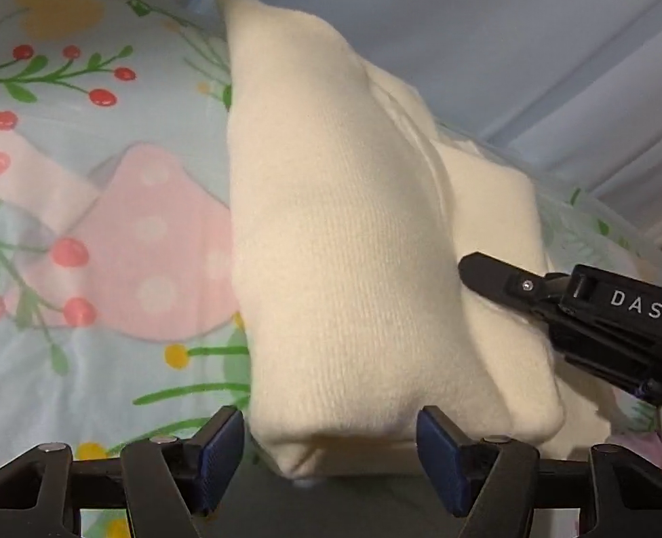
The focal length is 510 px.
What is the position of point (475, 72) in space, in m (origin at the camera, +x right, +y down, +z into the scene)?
(0.137, -0.189, 0.447)

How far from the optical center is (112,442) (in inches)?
5.45

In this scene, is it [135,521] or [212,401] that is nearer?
[135,521]

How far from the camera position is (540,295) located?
0.199 m

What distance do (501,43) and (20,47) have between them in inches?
15.29

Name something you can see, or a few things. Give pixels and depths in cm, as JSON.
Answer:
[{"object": "cream knit garment", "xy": [361, 281], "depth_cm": 15.1}]

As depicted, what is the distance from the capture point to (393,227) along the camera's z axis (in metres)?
0.168

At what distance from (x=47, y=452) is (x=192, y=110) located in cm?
19.9

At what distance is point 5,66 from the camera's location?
0.196 m

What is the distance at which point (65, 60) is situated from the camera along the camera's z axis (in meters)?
0.220

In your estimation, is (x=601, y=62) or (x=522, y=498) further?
(x=601, y=62)

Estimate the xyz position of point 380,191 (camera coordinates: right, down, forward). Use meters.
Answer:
(0.017, -0.027, 0.177)

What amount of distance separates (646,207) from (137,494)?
0.791m

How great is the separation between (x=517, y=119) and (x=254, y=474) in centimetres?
46.6

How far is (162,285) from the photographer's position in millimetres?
180

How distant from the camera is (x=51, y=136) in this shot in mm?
194

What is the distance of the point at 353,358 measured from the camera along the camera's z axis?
13.7 cm

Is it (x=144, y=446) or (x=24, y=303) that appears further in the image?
(x=24, y=303)
